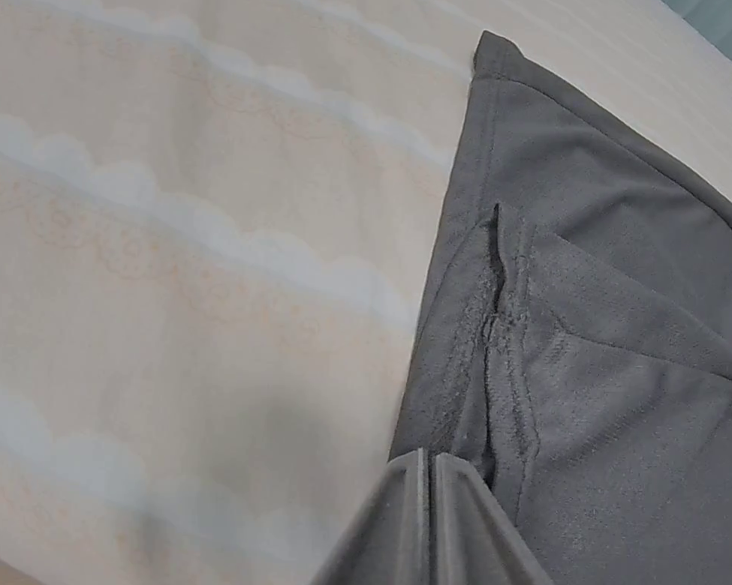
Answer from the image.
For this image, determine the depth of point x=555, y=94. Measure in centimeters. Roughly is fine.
20

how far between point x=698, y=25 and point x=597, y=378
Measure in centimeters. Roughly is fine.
180

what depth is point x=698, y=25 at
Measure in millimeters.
958

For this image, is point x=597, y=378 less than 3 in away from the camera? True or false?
False

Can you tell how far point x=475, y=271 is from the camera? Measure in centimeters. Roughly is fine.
13

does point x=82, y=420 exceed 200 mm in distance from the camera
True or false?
False

